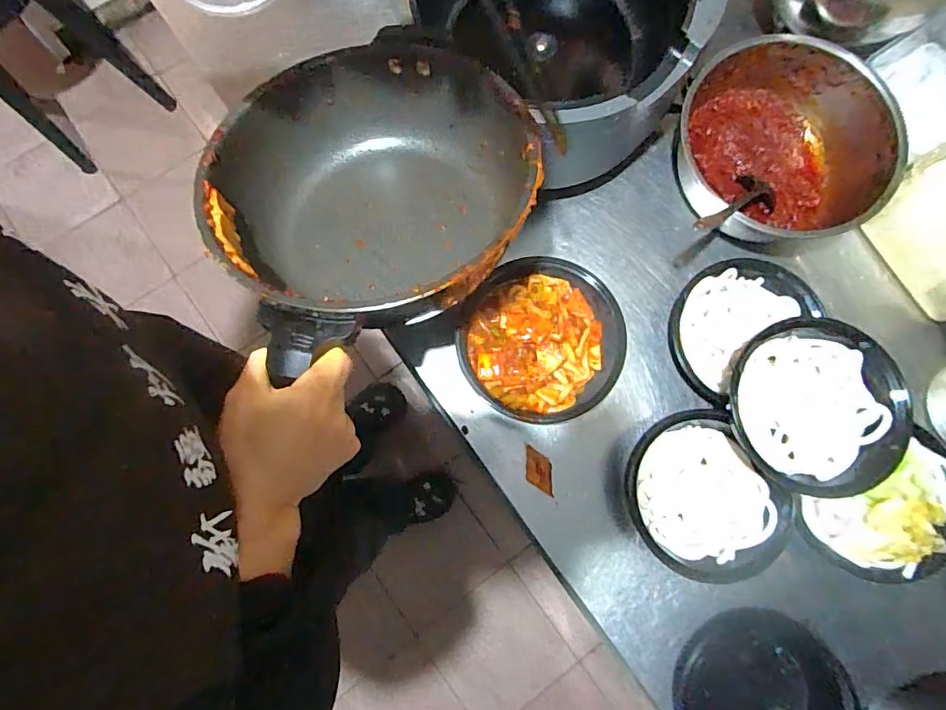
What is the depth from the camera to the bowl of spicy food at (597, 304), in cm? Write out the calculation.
Edge pixels: (455, 339), (626, 339)
True size across the line of sight ≈ 18.9 cm
Size in pixels = 626 - 455 = 171 px
Focal length ≈ 490 px
Distance = focal length · true size / size in pixels = 490 · 18.9 / 171 = 54.2 cm
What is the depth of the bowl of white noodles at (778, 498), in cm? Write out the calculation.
Edge pixels: (646, 431), (759, 573)
True size across the line of sight ≈ 19.9 cm
Size in pixels = √((759 - 646)² + (573 - 431)²) = 181 px
Distance = focal length · true size / size in pixels = 490 · 19.9 / 181 = 53.9 cm
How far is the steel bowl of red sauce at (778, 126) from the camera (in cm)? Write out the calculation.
Edge pixels: (675, 146), (908, 146)
True size across the line of sight ≈ 27.6 cm
Size in pixels = 908 - 675 = 233 px
Distance = focal length · true size / size in pixels = 490 · 27.6 / 233 = 58.0 cm
